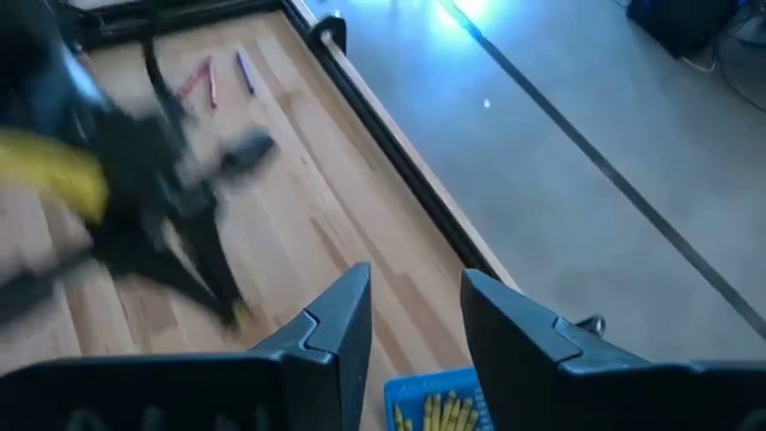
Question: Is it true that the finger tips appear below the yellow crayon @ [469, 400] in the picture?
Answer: No.

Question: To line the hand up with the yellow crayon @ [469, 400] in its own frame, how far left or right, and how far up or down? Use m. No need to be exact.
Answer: The sideways and vertical offset from the gripper's axis to the yellow crayon @ [469, 400] is 0.07 meters to the right and 0.26 meters down.

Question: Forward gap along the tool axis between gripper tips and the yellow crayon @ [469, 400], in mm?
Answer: 213 millimeters from the fingertips.

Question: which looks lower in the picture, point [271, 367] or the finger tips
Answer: In the picture, point [271, 367] appears lower than the finger tips.

